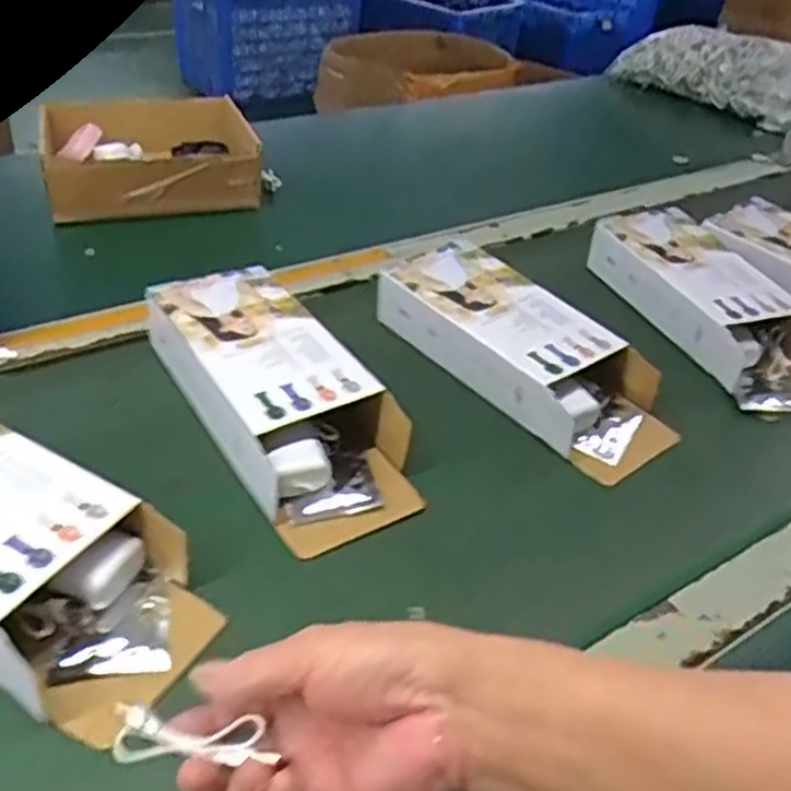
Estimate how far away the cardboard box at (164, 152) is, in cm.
86.6
